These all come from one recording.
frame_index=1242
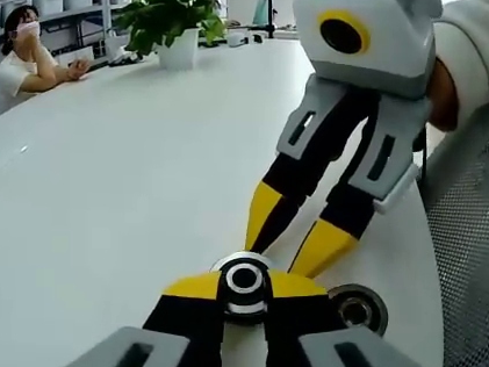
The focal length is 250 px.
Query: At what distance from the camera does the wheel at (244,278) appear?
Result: around 13.4 centimeters
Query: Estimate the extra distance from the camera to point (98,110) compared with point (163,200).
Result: around 21.6 centimeters
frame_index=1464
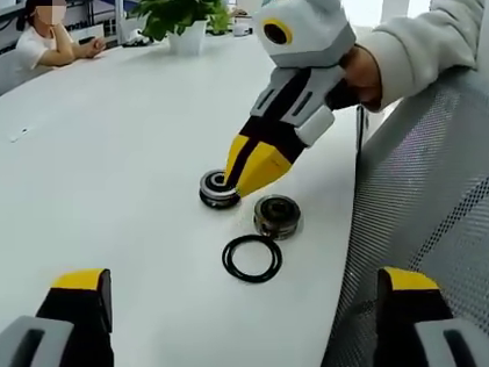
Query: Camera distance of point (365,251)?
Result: around 22.2 centimeters
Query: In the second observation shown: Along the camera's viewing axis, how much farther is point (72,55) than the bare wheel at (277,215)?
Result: around 59.8 centimeters
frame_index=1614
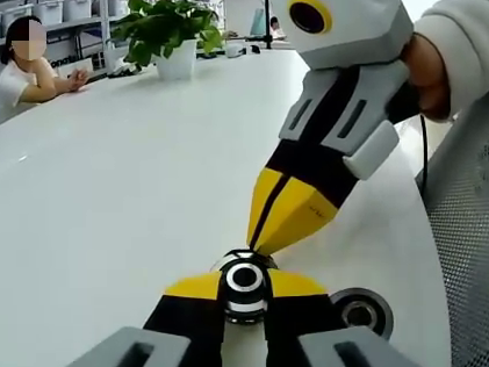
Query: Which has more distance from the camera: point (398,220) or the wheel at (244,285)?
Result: point (398,220)
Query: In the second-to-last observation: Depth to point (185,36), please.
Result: around 74.8 centimeters
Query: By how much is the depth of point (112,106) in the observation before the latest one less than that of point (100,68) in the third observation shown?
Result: 177.8 centimeters
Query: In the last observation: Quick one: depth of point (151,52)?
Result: around 64.6 centimeters
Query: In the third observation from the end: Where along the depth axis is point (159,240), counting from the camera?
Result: around 17.7 centimeters
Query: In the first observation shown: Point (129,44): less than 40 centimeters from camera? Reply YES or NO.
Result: NO
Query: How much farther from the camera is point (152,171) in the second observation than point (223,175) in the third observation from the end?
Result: 4.2 centimeters
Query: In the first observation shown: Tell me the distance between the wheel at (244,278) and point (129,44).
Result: around 79.4 centimeters
